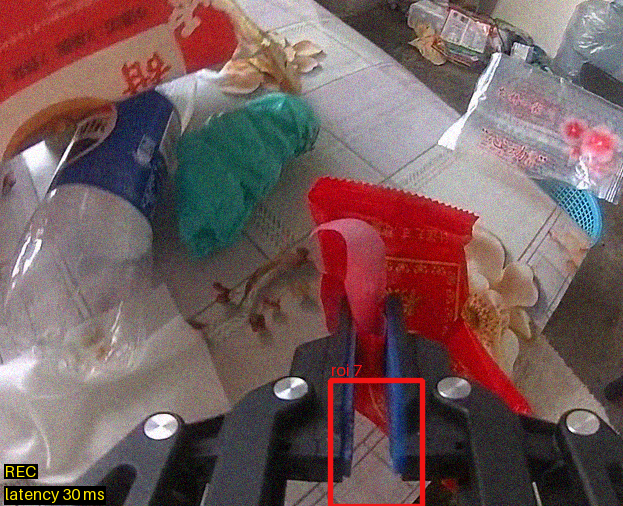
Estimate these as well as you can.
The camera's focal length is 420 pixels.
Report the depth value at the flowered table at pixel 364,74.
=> 33.3 cm.
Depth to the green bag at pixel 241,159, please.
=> 19.9 cm.
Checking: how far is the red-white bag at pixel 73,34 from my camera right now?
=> 13.7 cm.
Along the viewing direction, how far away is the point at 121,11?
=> 13.9 cm.
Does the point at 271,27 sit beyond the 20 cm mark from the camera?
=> Yes.
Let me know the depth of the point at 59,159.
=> 25.0 cm.
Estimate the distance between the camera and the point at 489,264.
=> 23.6 cm.
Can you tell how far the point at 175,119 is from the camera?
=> 22.1 cm.
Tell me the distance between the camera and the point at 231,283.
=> 21.8 cm.
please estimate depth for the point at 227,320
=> 20.7 cm.
